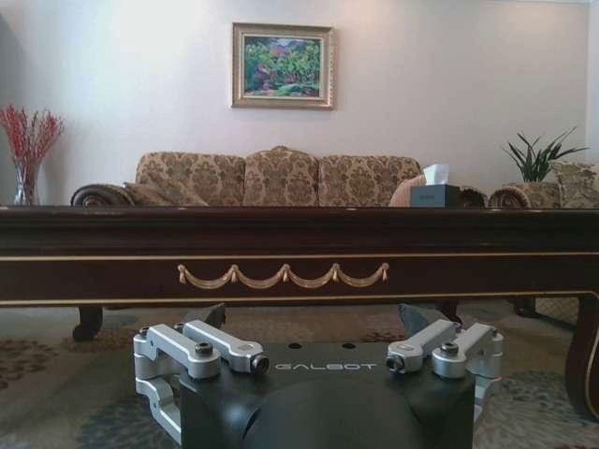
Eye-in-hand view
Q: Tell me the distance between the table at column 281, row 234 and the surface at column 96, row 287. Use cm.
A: 39.8 cm
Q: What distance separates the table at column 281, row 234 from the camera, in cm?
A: 77.5 cm
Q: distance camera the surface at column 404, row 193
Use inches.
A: 93.1 in
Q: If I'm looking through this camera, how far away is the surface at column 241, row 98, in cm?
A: 283.9 cm
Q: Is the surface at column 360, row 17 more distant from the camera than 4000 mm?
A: no
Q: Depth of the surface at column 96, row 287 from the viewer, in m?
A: 0.755 m
